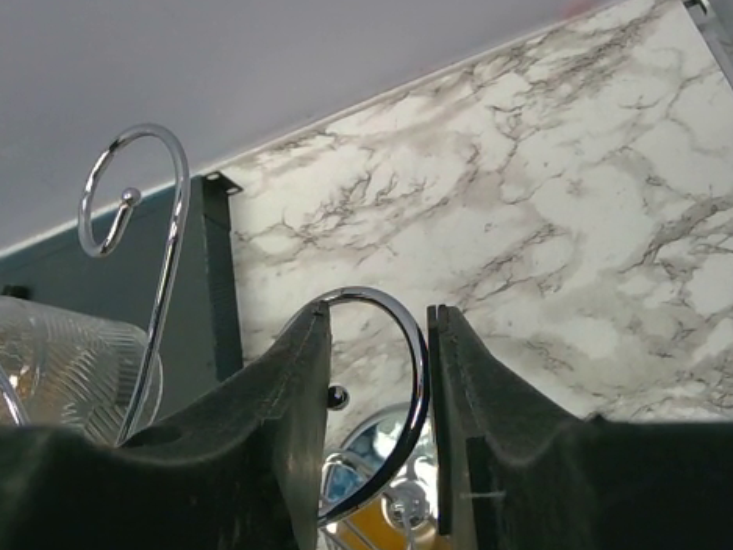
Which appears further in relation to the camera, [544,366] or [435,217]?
[435,217]

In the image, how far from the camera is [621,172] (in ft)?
1.57

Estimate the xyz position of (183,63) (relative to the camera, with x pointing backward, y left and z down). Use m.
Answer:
(-0.535, 0.158, -0.184)

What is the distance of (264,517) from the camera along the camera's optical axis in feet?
0.24

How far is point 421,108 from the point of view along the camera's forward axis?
1.886 feet

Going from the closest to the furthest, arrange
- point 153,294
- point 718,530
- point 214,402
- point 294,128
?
point 718,530 → point 214,402 → point 153,294 → point 294,128

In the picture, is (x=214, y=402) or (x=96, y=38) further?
(x=96, y=38)

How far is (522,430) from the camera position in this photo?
2.95 inches

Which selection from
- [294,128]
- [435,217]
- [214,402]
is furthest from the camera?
[294,128]

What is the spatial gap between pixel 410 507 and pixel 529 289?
18.5 cm

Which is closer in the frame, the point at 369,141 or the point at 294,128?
the point at 369,141

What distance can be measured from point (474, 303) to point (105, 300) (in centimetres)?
34.6

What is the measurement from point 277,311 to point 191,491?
52.0 cm

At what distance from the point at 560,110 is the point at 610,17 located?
10.2 cm

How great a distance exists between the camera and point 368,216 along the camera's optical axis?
56.1cm

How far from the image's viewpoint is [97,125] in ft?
1.93

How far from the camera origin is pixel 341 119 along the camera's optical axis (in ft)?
2.00

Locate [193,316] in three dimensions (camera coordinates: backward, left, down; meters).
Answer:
(-0.548, 0.150, 0.035)

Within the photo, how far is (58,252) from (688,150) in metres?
0.60

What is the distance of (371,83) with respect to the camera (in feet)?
1.94

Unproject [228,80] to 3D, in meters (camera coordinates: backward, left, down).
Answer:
(-0.562, 0.125, -0.178)

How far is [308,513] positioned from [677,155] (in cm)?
46.4

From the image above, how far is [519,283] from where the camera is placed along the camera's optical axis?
1.590ft
